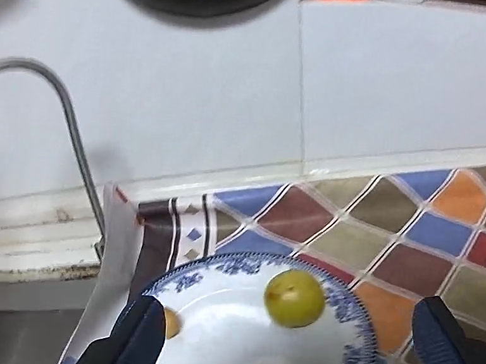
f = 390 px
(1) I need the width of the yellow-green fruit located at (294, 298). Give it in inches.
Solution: 1.9 inches
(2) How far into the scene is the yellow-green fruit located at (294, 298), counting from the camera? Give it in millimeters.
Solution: 300 millimeters
